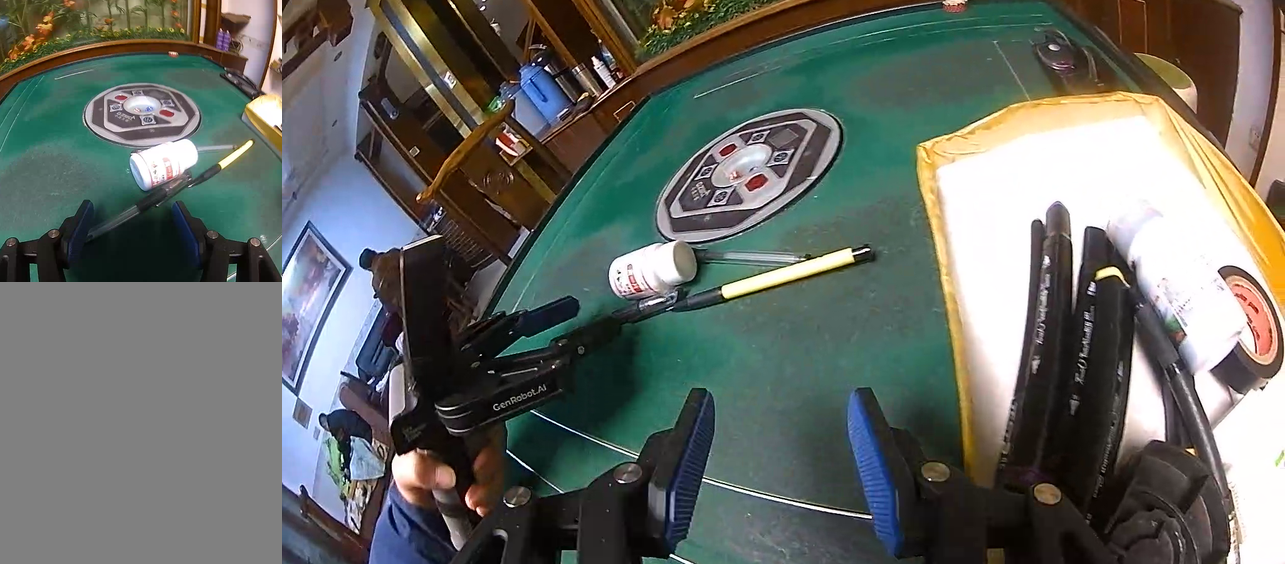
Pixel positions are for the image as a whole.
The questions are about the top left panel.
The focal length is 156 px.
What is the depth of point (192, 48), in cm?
103.9
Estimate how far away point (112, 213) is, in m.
0.136
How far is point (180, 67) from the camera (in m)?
0.403
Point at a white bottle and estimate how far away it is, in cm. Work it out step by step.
Location: (163, 164)
Opposite edges: (157, 145), (172, 179)
Span in pixels = √((172 - 157)² + (179 - 145)²) = 37 px
True span ≈ 3.3 cm
Distance from the camera = focal length × true span / span in pixels = 156 × 3.3 / 37 = 13.9 cm
